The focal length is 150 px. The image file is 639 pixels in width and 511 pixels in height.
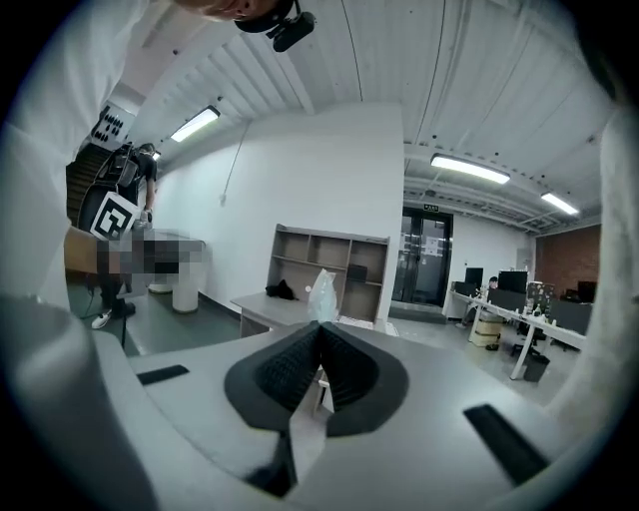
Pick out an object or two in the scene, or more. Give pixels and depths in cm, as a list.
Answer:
- desk (275, 308): 95.8 cm

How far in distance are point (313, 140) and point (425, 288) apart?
4.205 m

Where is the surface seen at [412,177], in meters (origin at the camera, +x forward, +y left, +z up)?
(2.516, -1.746, 1.422)

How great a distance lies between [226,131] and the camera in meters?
1.891

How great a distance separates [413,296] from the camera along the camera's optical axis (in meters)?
3.595

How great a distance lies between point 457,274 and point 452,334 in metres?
1.662

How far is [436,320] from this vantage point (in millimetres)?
3073

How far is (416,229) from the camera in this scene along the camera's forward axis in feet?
12.126

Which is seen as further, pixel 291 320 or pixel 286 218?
pixel 286 218

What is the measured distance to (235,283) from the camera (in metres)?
1.483

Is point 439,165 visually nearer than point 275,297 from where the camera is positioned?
No

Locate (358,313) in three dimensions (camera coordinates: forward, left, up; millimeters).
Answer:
(1121, -283, -505)

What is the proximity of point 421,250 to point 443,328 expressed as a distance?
206.5 centimetres

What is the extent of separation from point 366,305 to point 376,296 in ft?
0.345

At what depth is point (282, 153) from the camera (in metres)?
1.465

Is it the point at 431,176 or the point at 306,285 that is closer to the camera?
the point at 306,285

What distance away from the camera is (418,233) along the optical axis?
367.5cm

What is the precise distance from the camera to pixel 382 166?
116.4 cm
